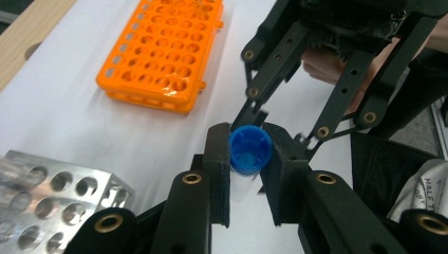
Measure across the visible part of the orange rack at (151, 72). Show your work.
True size ≈ 12.5 cm
Edge pixels: (120, 36), (206, 60)
Size in pixels = sqrt((206 - 120)^2 + (60 - 36)^2) = 89 px
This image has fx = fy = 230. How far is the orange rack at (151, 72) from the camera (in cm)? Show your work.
Depth = focal length * true size / size in pixels = 230 * 12.5 / 89 = 32.3 cm
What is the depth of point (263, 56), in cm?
14.0
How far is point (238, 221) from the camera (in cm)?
26.7
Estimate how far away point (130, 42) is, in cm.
31.6
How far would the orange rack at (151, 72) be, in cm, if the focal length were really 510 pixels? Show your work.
Depth = focal length * true size / size in pixels = 510 * 12.5 / 89 = 71.6 cm
